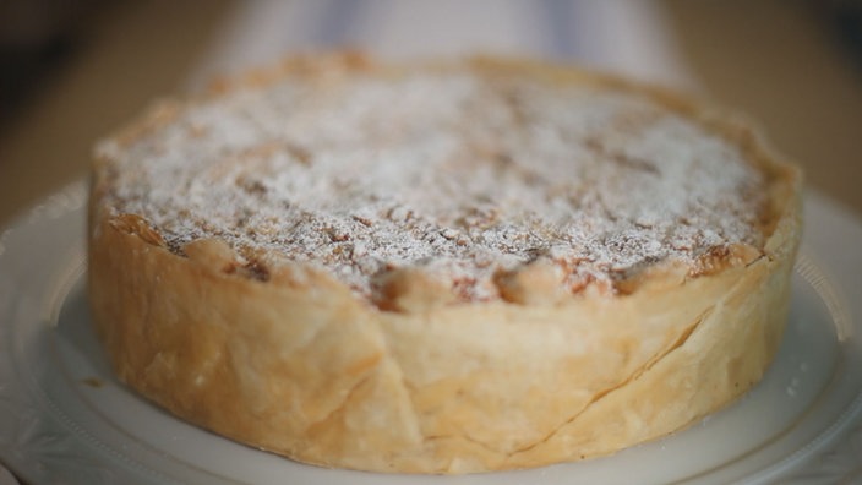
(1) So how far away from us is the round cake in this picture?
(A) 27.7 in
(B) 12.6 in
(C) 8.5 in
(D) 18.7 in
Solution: (D) 18.7 in
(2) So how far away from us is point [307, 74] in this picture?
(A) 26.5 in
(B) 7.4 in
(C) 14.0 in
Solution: (A) 26.5 in
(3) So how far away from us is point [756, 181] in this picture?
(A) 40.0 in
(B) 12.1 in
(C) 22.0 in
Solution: (C) 22.0 in
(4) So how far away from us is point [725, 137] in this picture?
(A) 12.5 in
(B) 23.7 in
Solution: (B) 23.7 in
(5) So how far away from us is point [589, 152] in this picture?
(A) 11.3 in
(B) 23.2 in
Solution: (B) 23.2 in
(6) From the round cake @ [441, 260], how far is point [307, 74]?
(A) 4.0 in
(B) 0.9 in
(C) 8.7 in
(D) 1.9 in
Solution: (C) 8.7 in
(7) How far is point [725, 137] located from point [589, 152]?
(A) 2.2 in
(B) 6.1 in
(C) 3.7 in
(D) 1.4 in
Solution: (A) 2.2 in
